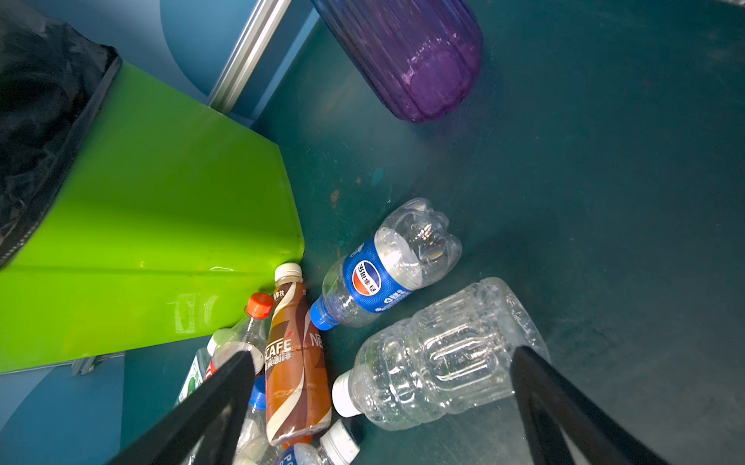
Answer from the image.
> If the photo were flipped upside down, which of the white cap near (345, 407) or the blue-labelled bottle near (409, 255) would end up nearer the bottom edge?
the blue-labelled bottle
> If this image loads line by line from the bottom up, which of the white cap near (345, 407) or the blue-labelled bottle near (409, 255) appears on screen first?
the white cap
